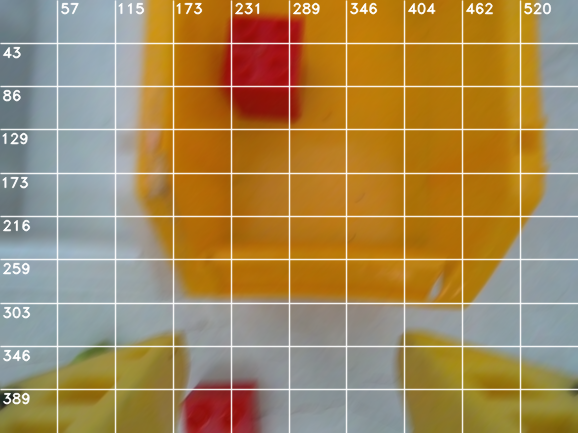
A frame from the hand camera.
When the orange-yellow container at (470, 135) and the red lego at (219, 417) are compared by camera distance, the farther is the red lego.
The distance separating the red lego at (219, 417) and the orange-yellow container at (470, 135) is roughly 6 inches.
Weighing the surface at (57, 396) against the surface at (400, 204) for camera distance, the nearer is the surface at (57, 396).
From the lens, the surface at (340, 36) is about 7 inches away.
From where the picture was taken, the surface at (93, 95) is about 8 inches away.
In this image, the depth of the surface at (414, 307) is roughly 7 inches.
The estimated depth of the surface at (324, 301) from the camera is 7 inches.
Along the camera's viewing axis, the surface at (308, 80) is 7 inches out.
